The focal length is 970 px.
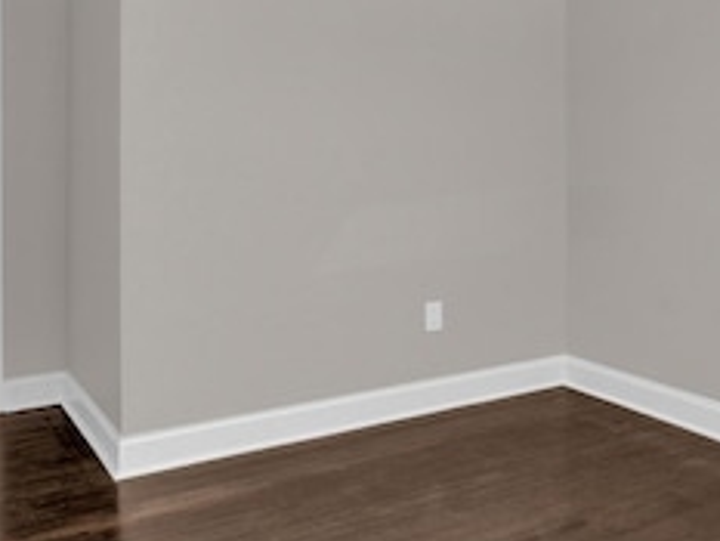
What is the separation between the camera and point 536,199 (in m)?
4.63

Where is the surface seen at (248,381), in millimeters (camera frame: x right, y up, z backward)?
(-408, -413, -4031)

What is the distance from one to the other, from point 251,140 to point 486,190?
1.17 metres

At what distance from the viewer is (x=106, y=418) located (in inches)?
159

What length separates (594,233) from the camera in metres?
4.52

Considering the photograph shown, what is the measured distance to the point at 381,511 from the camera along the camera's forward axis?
339 cm

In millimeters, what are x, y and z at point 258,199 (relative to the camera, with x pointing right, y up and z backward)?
(-385, 296, -3967)

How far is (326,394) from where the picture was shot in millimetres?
4194

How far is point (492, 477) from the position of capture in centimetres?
363

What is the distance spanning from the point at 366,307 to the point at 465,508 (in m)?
1.12

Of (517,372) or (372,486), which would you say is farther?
(517,372)

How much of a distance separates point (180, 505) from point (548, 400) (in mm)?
1774

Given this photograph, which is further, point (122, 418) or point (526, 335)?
point (526, 335)

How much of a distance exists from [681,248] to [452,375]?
117 centimetres

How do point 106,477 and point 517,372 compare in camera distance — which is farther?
point 517,372

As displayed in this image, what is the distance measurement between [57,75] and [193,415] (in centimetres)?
173

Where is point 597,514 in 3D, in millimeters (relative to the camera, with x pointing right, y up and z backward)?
(795, -790, -3266)

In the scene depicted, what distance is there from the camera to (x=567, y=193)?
4679 mm

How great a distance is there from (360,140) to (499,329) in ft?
3.72

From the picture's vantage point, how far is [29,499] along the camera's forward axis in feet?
12.1

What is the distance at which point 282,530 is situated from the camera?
3297 mm
